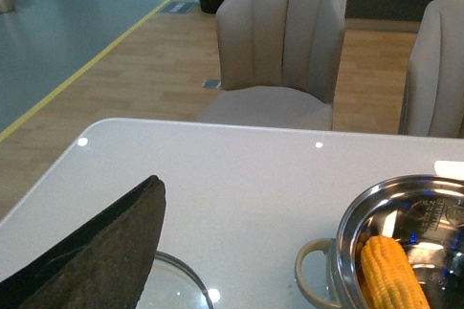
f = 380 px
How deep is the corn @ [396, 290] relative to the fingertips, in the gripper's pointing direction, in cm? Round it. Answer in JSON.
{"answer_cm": 14}
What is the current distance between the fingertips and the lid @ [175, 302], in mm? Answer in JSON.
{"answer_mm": 419}
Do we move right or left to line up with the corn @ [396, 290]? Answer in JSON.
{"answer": "right"}
